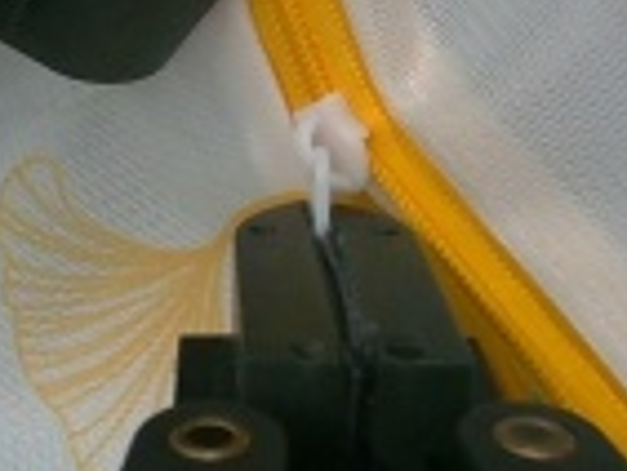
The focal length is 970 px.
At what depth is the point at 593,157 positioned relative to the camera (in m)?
0.134

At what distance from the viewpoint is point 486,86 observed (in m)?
0.141

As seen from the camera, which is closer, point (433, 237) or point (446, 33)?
point (433, 237)

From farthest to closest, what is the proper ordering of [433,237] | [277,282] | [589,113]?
[589,113], [433,237], [277,282]

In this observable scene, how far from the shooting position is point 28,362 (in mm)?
137

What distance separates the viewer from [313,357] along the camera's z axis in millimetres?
77

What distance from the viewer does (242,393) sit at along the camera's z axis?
0.254ft

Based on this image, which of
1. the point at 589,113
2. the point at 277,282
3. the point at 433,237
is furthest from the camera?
the point at 589,113

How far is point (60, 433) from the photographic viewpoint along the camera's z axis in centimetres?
12.7

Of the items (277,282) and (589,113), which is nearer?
(277,282)

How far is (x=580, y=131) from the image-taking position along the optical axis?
0.445 feet

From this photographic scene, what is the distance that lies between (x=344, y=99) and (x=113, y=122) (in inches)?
1.61

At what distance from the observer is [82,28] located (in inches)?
4.53

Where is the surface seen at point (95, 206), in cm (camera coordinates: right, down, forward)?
(-3.3, -0.4, 14.5)

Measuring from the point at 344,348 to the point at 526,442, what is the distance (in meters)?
0.016

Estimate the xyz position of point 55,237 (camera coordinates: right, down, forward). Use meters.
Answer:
(-0.039, 0.000, 0.144)

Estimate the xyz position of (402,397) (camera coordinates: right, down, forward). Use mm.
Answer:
(7, 12, 76)

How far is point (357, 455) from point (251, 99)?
68 mm

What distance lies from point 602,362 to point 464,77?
5.3 cm

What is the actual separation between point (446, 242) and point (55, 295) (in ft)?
0.194

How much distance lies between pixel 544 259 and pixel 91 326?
0.061m

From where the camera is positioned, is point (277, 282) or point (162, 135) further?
point (162, 135)

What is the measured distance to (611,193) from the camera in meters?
0.131
